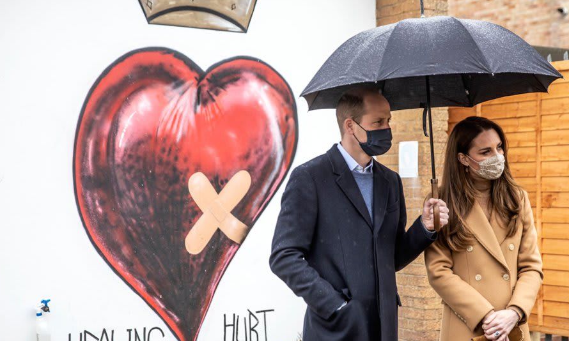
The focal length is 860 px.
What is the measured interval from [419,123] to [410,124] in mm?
92

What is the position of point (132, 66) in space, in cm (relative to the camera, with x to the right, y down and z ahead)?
(-112, -77, 637)

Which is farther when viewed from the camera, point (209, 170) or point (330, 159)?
point (209, 170)

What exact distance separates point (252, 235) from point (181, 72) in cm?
140

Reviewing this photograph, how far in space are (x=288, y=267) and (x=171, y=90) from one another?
319cm

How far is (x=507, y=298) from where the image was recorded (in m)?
3.99

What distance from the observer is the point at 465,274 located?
401 cm

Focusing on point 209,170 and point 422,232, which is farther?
point 209,170

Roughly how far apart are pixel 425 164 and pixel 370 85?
340 cm

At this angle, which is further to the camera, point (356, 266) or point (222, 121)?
point (222, 121)

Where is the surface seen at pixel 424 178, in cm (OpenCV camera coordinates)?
(117, 7, 720)

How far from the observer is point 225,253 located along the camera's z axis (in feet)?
22.1

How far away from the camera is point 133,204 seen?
6.33m

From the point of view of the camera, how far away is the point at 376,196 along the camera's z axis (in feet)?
12.6

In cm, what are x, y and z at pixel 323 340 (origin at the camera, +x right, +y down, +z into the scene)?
(17, 73, 367)

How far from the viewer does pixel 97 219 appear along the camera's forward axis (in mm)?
6183

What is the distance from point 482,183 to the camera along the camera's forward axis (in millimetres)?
4125

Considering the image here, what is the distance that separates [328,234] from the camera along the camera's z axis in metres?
3.73

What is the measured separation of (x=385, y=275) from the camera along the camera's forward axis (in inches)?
147

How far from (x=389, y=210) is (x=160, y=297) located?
3.02 metres

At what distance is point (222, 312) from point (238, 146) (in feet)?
4.30
